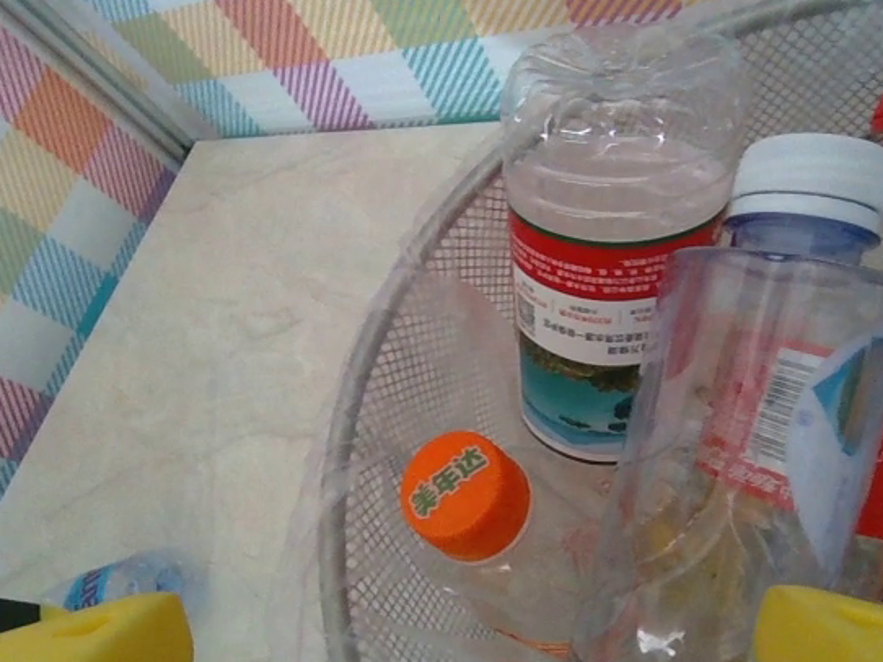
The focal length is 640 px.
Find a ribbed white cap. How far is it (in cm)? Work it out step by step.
Pixel: (817, 175)
Edges: (809, 214), (818, 134)
Apparent span = sqrt((818 - 809)^2 + (214 - 134)^2) = 81 px
Real span: about 1.8 cm
Distance = focal length * real span / apparent span = 640 * 1.8 / 81 = 14.2 cm
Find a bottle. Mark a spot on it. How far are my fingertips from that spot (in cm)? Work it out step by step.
Where the fingertips would meet: pixel (470, 623), depth: about 9.3 cm
Bottle: pixel (621, 114), depth: about 15.4 cm
Ahead = object depth - fingertip depth = 15.4 - 9.3 = 6.1 cm
Right of the fingertips: about 3.7 cm
Down from the fingertips: about -9.9 cm
Straight-line distance = sqrt(ahead^2 + right^2 + down^2) = sqrt(6.1^2 + 3.7^2 + (-9.9)^2) = 12.2 cm
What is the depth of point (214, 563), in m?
0.548
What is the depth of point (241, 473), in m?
0.576
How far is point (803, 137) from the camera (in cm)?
13.8
